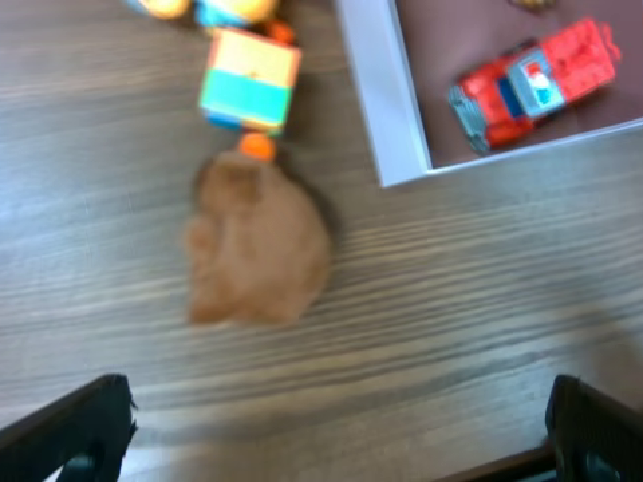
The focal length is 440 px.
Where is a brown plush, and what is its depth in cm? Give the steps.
Pixel: (256, 236)
Opposite edges: (257, 161), (257, 324)
Span in the image = 324 - 161 = 163 px
Actual span ≈ 10.0 cm
Distance = focal length · actual span / span in the image = 440 · 10.0 / 163 = 27.0 cm
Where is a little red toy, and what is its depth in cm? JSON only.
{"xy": [524, 86], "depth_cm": 28.5}
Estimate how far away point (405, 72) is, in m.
0.245
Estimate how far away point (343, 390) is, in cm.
34.0
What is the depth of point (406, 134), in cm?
26.1
